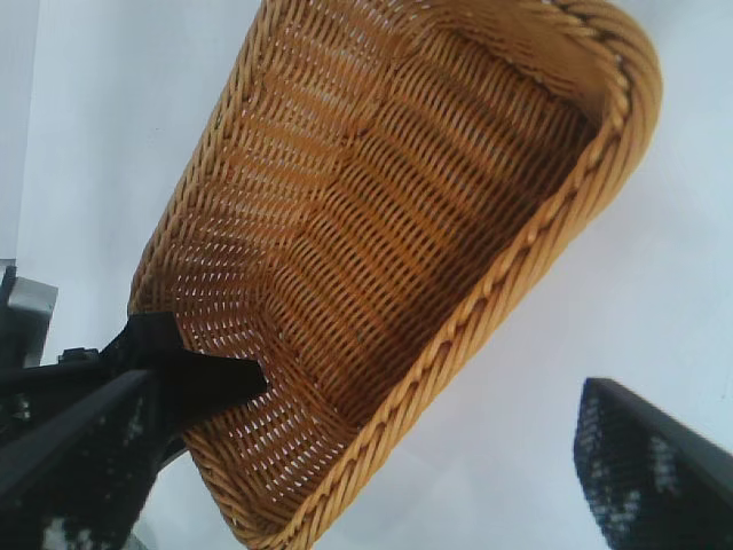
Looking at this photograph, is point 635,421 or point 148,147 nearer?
point 635,421

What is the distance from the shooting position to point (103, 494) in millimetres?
97

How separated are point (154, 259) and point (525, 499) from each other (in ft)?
0.743

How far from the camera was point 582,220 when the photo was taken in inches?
7.39

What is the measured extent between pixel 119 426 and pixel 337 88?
0.253 meters

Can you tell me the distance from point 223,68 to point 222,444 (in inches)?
10.49

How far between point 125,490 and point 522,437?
21.8cm

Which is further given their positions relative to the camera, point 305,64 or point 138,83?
point 138,83

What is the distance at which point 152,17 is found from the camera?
0.475m

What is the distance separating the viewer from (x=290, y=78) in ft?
0.991

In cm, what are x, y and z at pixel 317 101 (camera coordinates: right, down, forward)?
(-3.0, -9.1, 31.8)

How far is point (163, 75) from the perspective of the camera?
0.466 metres

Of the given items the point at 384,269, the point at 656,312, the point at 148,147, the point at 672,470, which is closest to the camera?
the point at 672,470

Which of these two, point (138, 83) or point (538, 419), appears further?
point (138, 83)

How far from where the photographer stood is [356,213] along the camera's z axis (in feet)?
1.123

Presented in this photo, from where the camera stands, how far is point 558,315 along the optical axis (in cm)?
27.3

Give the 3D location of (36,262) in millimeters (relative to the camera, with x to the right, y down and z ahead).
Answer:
(-345, -6, 601)

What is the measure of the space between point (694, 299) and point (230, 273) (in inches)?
9.82

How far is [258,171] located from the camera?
32.5cm

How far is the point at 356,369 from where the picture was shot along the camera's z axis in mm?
341

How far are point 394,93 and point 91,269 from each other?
355mm

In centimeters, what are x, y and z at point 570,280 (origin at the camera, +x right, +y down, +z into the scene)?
(9.1, 0.6, 27.0)

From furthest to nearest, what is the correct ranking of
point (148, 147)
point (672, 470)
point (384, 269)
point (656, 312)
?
point (148, 147), point (384, 269), point (656, 312), point (672, 470)
